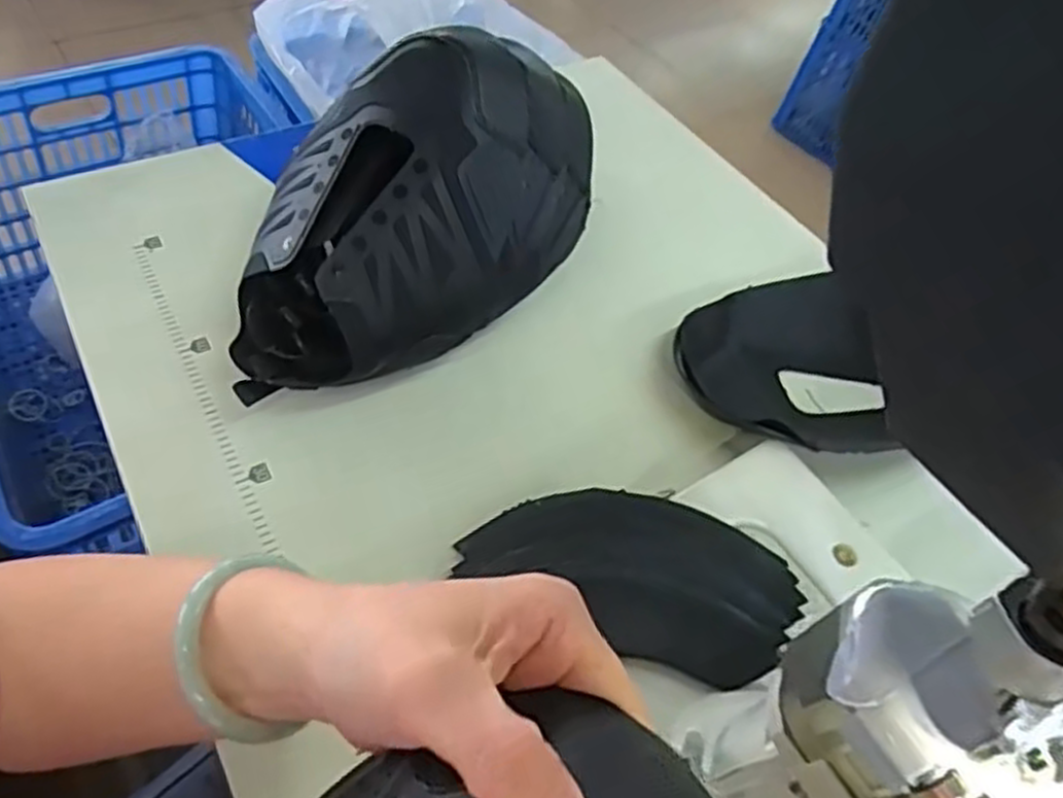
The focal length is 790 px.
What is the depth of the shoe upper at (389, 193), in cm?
48.4
